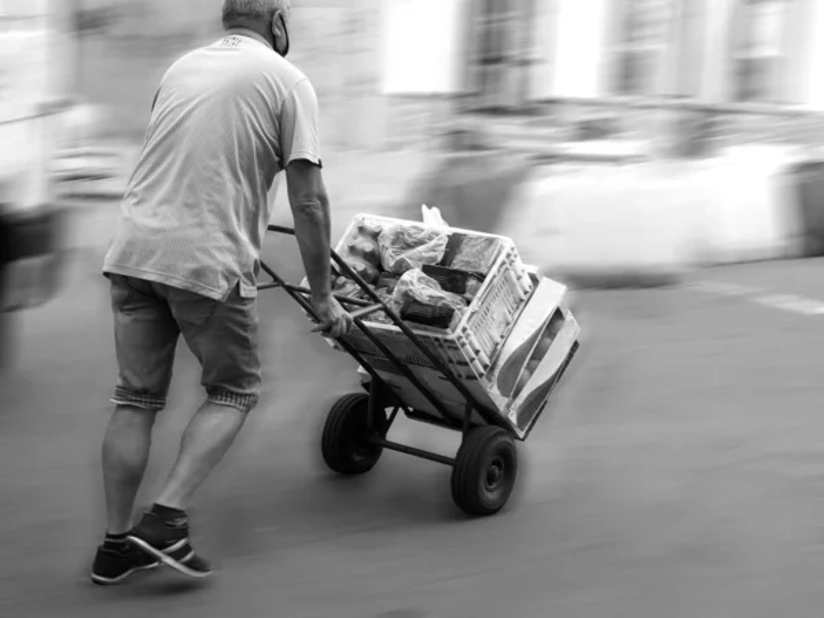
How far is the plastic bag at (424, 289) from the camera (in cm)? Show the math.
Edges: (391, 298), (465, 300)
Actual size ≈ 26.3 cm
Size in pixels = √((465 − 391)² + (300 − 298)²) = 74 px
Focal length ≈ 1370 px
Distance from the camera = focal length × actual size ÷ size in pixels = 1370 × 26.3 ÷ 74 = 486.9 cm
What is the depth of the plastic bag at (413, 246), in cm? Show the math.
Edges: (377, 242), (447, 242)
Actual size ≈ 26.3 cm
Size in pixels = 447 − 377 = 70 px
Distance from the camera = focal length × actual size ÷ size in pixels = 1370 × 26.3 ÷ 70 = 514.7 cm
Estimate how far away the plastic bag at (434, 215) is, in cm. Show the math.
Edges: (422, 220), (449, 225)
Actual size ≈ 10.4 cm
Size in pixels = √((449 − 422)² + (225 − 220)²) = 27 px
Distance from the camera = focal length × actual size ÷ size in pixels = 1370 × 10.4 ÷ 27 = 527.7 cm
